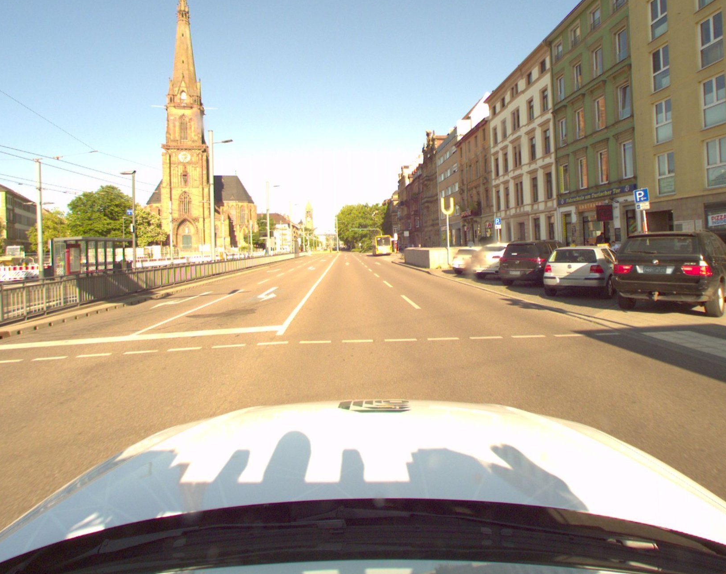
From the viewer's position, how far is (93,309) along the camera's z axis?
12910 mm

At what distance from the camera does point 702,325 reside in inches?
307

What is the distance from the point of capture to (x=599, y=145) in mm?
26720

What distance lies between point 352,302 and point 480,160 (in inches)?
1682

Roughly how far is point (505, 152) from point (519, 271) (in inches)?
1233

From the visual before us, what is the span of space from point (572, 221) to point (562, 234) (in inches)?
72.1

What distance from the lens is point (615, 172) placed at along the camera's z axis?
25417 mm

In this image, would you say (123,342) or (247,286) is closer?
(123,342)

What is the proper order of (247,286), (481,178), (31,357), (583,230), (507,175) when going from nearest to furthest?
(31,357) → (247,286) → (583,230) → (507,175) → (481,178)

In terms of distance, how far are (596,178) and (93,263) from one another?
40737 mm

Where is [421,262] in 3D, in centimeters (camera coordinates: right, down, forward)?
(418, -172, 3022)

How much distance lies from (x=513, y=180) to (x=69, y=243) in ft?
120

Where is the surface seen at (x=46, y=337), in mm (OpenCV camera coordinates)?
(-6530, 990, 9177)

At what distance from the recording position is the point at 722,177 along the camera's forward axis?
1835cm

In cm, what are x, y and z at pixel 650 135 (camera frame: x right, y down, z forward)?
(1534, -793, 2198)

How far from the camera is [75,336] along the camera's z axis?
9067 millimetres

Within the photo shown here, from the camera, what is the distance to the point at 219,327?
29.6ft

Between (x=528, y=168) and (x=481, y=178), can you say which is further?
(x=481, y=178)

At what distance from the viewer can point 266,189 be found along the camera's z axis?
45781 mm

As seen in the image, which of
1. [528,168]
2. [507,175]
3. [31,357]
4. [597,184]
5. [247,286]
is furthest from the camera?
[507,175]

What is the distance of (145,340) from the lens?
26.5ft

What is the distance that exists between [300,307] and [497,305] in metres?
5.00

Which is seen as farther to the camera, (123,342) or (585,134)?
(585,134)
